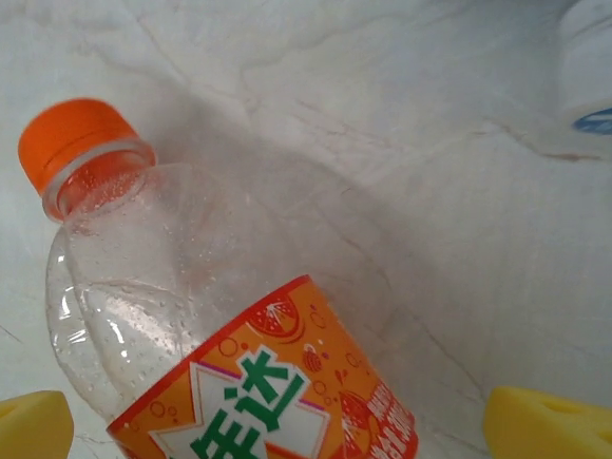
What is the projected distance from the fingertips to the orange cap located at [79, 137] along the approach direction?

3.3 centimetres from the fingertips.

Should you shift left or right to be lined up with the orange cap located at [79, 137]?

Left, as far as I can tell.

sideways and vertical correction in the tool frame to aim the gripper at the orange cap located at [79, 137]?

You'd move 4.7 centimetres to the left and 5.4 centimetres up.

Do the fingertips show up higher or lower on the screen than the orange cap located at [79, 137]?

In the photo, the fingertips appear lower than the orange cap located at [79, 137].

